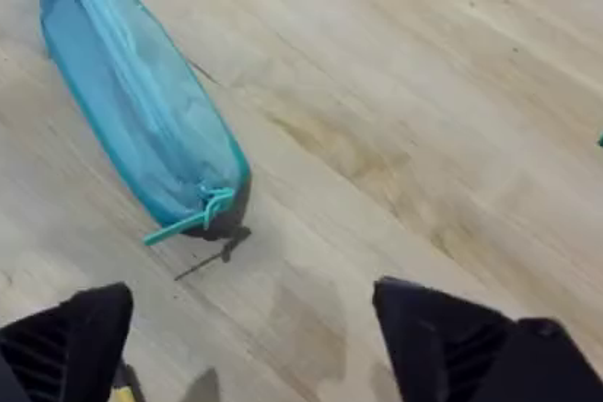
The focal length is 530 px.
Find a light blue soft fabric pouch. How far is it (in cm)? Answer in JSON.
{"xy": [154, 119], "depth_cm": 31.8}
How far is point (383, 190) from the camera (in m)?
0.380
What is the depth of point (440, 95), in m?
0.405
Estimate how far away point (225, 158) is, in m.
0.335
